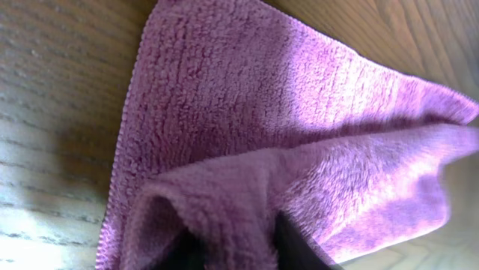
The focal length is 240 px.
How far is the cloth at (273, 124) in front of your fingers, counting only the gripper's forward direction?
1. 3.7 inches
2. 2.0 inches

2.

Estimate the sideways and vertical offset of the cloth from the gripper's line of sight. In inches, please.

right: 0.7 inches, up: 0.7 inches

